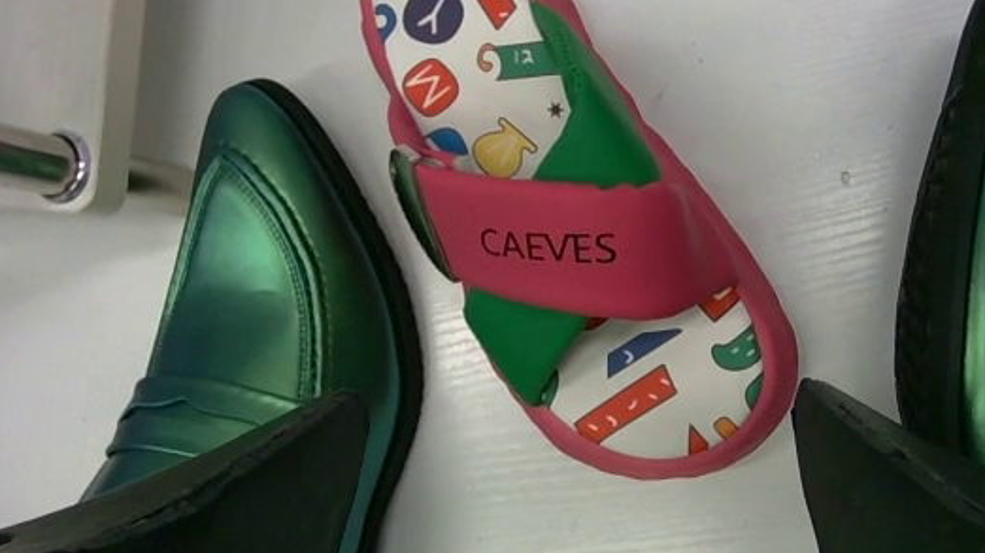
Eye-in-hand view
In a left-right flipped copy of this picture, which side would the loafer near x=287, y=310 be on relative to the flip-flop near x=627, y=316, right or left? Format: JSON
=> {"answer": "right"}
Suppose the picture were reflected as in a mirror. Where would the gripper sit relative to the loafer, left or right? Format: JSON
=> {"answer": "left"}
